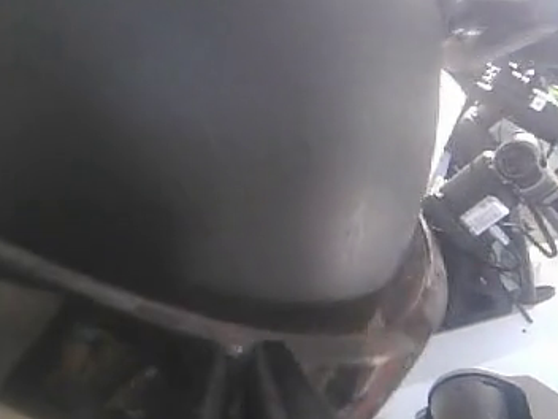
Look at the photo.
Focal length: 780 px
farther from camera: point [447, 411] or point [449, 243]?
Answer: Probably point [449, 243].
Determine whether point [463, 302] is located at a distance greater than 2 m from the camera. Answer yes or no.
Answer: No.
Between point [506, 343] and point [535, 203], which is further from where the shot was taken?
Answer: My answer is point [506, 343].
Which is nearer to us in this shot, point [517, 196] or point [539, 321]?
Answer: That's point [517, 196].
